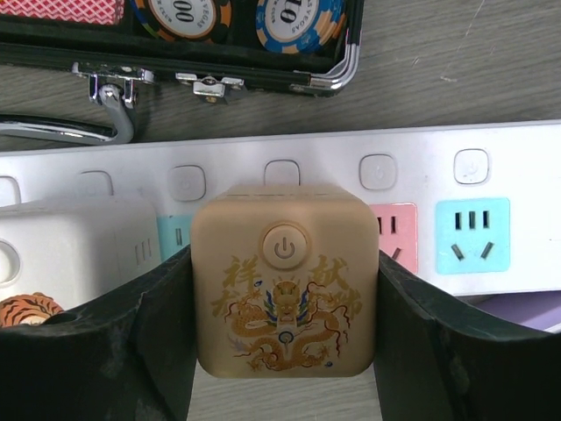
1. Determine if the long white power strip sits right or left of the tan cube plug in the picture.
Right
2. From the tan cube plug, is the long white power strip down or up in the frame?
Up
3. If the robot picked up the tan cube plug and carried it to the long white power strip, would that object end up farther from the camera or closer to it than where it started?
Farther
